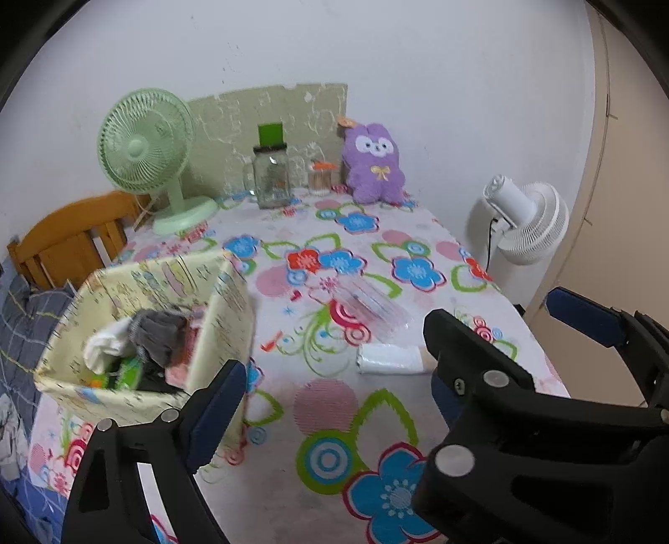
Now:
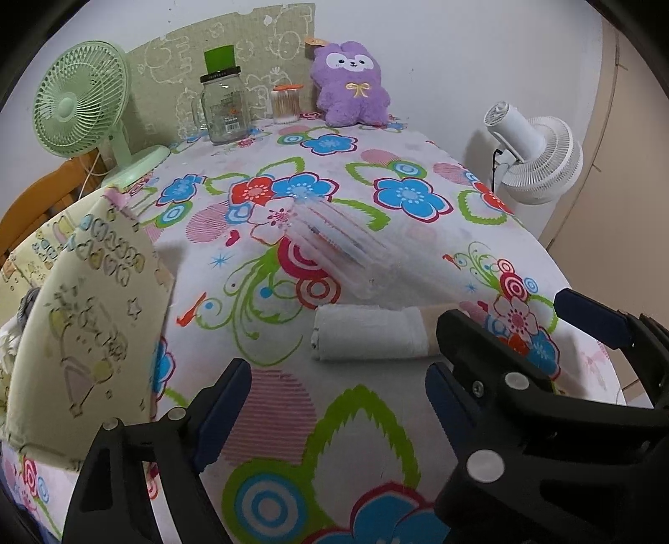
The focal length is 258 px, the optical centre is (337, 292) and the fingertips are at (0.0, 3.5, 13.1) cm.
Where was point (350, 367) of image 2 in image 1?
[378, 378]
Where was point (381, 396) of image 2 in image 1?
[395, 394]
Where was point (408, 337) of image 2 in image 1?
[413, 363]
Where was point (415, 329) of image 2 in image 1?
[417, 359]
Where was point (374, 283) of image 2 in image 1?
[393, 332]
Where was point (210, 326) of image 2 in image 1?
[288, 352]
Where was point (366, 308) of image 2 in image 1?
[389, 346]
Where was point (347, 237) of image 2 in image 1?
[375, 302]
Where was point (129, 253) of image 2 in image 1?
[241, 300]
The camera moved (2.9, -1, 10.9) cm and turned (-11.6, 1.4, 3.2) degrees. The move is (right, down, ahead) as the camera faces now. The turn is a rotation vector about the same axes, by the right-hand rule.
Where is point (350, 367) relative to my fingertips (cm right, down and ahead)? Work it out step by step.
Same point in image 1: (378, 378)
Lens distortion: too large to triangulate
Depth ≈ 14.0 cm
Right of the camera = (x − centre x) × depth ÷ focal length = (350 − 337) × 14.0 ÷ 258 = 0.7 cm
Down from the camera = (y − centre y) × depth ÷ focal length = (367 − 292) × 14.0 ÷ 258 = 4.1 cm
Offset = (right, down, depth) − fingertips = (0.7, 4.1, 14.0) − (0.0, 3.5, 13.1) = (0.7, 0.6, 0.9) cm
Between the fingers? maybe
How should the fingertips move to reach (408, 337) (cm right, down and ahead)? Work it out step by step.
Same point in image 1: (413, 363)
Lens distortion: too large to triangulate
Depth ≈ 13.7 cm
Right of the camera ≈ 3.9 cm
Down from the camera ≈ 2.5 cm
Offset = (right, down, depth) − fingertips = (3.9, 2.5, 13.7) − (0.0, 3.5, 13.1) = (3.9, -1.0, 0.6) cm
Between the fingers? maybe
